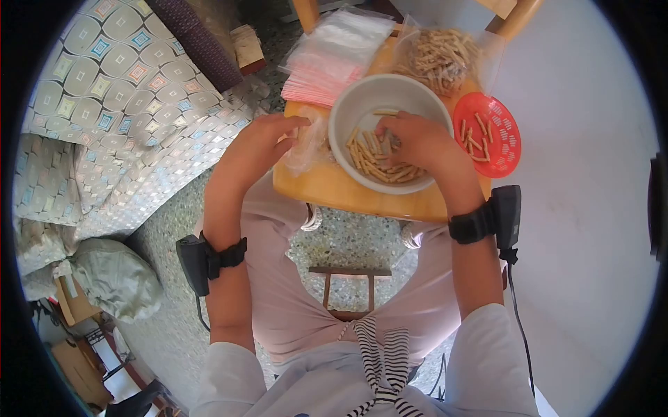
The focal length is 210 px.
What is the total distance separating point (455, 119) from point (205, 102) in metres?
0.485

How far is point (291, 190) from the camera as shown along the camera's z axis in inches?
14.85

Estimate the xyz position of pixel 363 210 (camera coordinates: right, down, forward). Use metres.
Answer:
(0.042, 0.006, 0.371)

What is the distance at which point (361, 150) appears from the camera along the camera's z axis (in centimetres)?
35.2

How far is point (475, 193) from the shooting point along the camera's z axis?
214 mm

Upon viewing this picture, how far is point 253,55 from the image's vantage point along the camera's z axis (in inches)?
13.35

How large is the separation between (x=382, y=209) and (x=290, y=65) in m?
0.330

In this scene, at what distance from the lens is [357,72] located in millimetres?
333

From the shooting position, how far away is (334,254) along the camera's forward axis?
0.823 meters

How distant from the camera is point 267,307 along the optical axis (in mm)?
335

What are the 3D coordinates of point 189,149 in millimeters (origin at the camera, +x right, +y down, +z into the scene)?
(-479, -185, 540)

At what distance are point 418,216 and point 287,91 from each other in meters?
0.331

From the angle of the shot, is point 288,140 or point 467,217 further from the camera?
point 288,140

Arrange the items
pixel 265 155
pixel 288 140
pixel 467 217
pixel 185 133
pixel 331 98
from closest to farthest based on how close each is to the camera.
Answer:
pixel 467 217
pixel 265 155
pixel 288 140
pixel 331 98
pixel 185 133

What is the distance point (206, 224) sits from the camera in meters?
0.226

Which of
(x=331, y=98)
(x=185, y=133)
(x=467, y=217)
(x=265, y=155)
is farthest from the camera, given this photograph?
(x=185, y=133)

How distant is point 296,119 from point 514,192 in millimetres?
295

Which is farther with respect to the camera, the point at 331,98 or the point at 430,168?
the point at 331,98

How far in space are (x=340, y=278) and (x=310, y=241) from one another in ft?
0.615

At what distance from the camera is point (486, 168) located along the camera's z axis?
1.052 ft

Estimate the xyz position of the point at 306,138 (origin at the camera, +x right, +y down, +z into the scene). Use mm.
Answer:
(-49, -103, 308)

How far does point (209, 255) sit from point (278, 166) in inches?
8.51
